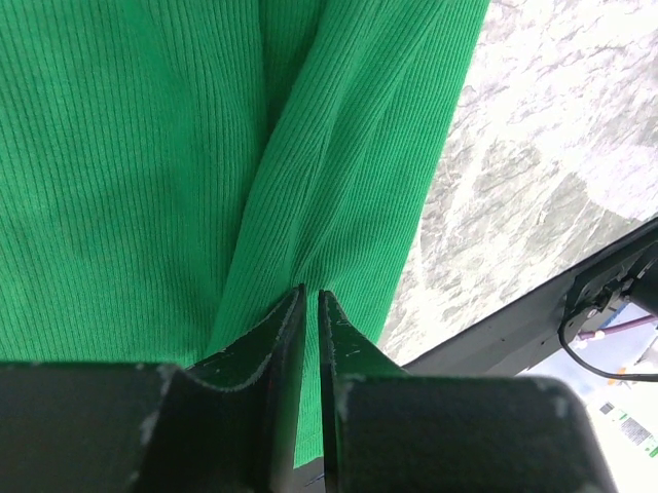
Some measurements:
<question>Which way must you shift to be aligned with the green fabric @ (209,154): left or right?</question>
<answer>left</answer>
<question>What forward distance along the gripper's pointing direction separates the fingertips from the green fabric in cm?</question>
<answer>0.8</answer>
